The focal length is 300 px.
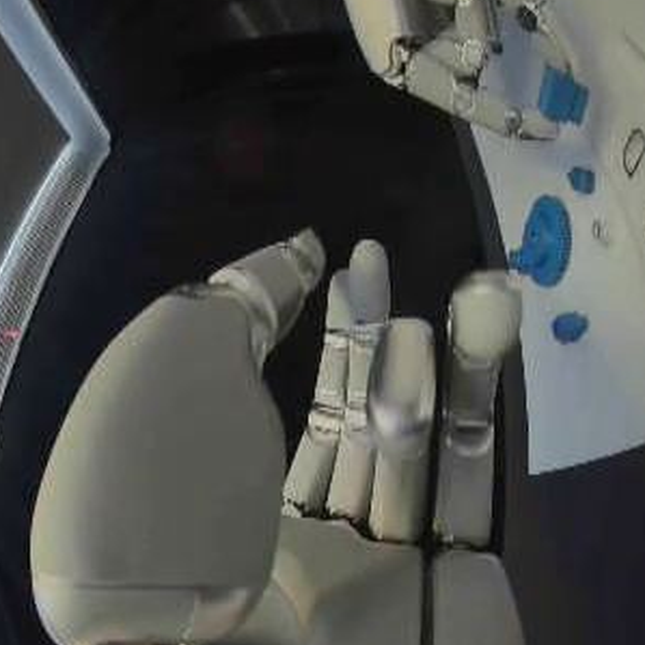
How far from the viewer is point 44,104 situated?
0.98 m

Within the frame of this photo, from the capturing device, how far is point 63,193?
1.11 meters

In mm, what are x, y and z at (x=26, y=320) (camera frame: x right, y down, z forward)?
(-1261, -31, 827)

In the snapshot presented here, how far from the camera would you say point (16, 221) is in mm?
881

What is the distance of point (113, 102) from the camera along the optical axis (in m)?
1.33

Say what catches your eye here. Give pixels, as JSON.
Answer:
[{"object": "blue gear", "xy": [544, 240]}]

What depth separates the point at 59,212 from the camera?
107.7 cm

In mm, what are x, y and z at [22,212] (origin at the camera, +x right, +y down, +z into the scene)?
(-1482, -494, 917)

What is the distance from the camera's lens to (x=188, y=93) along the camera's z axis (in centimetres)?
135.9

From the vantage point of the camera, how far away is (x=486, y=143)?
35.1 centimetres

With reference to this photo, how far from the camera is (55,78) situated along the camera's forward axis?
1.00 m
